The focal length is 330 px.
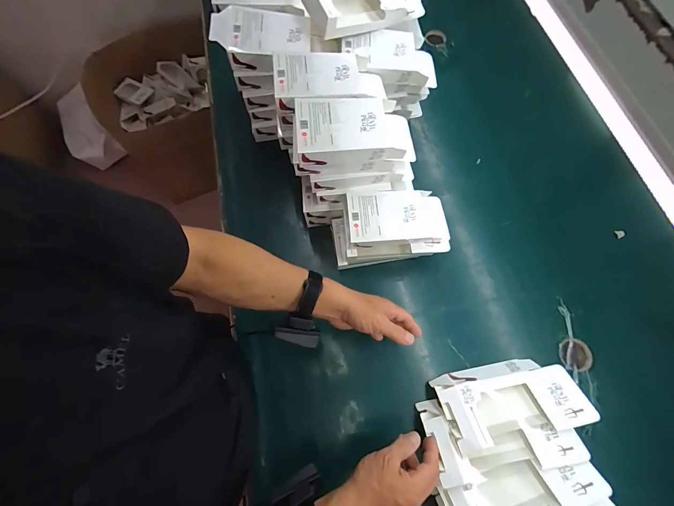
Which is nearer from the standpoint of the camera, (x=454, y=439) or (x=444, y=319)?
(x=454, y=439)

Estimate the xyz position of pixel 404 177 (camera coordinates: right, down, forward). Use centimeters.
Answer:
(12.0, -13.4, 58.5)

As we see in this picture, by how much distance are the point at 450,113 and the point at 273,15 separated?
1.473 feet

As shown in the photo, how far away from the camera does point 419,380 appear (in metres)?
0.589

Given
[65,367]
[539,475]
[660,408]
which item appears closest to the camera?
[65,367]

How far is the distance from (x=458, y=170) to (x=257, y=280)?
21.31 inches

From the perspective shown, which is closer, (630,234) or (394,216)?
(394,216)

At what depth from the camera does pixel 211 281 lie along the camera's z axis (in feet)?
1.377

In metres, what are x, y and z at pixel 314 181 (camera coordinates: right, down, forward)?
(-0.038, -0.120, 0.554)

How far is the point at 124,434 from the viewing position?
22.1cm

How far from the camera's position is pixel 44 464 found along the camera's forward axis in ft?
0.581

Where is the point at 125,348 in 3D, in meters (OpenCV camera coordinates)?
(-0.154, 0.069, 0.238)

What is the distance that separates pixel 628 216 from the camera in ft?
2.225

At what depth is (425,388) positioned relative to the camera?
22.92 inches

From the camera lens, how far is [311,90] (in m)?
0.508

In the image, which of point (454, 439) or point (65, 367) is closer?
point (65, 367)

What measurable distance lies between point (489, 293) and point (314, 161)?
1.383 ft

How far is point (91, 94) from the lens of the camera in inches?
58.37

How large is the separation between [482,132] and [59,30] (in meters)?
1.851

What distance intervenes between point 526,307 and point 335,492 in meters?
0.471

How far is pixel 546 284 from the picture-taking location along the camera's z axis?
2.187 ft

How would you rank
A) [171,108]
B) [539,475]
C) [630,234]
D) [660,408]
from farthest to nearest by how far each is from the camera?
1. [171,108]
2. [630,234]
3. [660,408]
4. [539,475]

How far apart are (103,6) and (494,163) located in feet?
5.606
